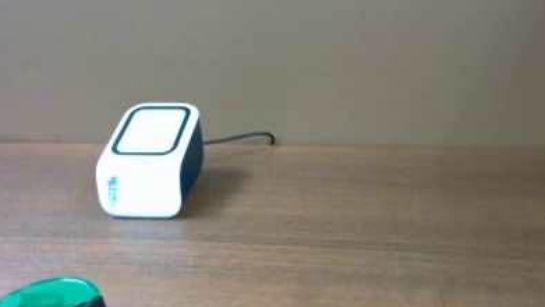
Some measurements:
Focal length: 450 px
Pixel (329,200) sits 0.504 meters from the camera.
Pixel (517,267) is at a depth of 0.373 meters.
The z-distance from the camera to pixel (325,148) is 0.633 meters.
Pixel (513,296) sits 0.343 meters from the camera.
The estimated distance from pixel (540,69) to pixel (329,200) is 0.320 meters.
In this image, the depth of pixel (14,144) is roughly 0.722 meters.
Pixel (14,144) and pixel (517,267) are 0.700 meters apart.
